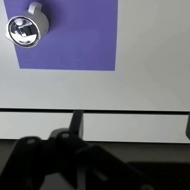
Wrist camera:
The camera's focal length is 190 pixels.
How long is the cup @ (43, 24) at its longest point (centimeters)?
12.0 cm.

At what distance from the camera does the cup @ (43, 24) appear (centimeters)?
53.1 cm.

